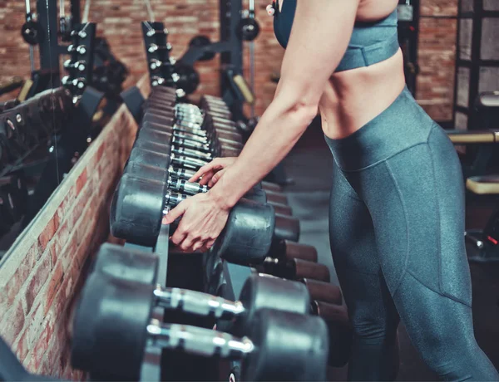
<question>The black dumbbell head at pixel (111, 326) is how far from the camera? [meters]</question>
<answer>I'd say 1.16 m.</answer>
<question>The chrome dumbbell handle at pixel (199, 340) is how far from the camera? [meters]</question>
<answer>I'd say 1.20 m.</answer>
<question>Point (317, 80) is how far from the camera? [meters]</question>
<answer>I'd say 1.43 m.</answer>
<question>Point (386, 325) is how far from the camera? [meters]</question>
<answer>I'd say 1.79 m.</answer>
